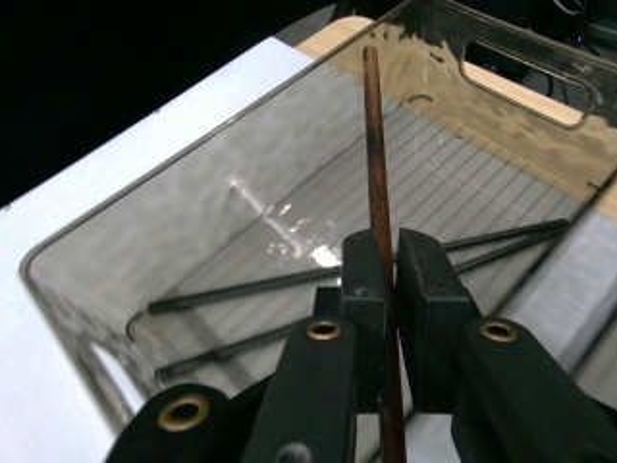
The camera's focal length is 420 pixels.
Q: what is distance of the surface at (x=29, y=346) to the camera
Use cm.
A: 25.0 cm
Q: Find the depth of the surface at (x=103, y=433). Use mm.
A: 214 mm
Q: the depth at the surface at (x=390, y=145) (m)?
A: 0.285 m
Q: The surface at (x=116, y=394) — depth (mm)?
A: 156 mm
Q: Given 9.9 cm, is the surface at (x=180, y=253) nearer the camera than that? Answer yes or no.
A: no
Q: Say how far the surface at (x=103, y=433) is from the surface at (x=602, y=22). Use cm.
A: 169.2 cm
